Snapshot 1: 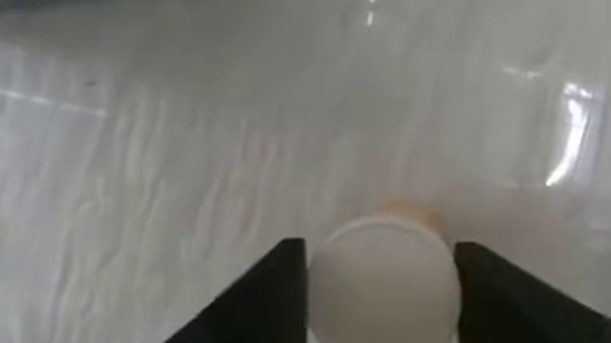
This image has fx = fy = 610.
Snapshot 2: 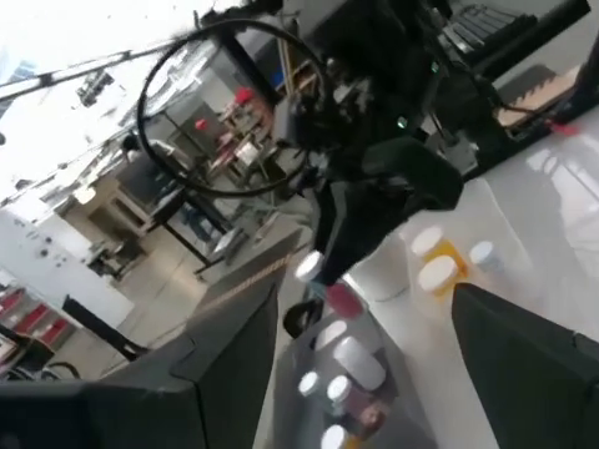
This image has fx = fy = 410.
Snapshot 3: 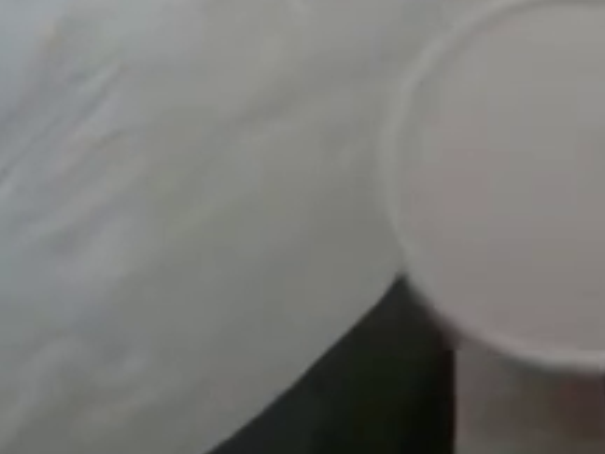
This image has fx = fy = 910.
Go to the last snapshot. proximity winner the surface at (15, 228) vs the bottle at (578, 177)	the bottle at (578, 177)
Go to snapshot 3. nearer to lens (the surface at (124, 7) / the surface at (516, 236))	the surface at (516, 236)
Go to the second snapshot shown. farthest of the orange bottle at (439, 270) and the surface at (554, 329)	the orange bottle at (439, 270)
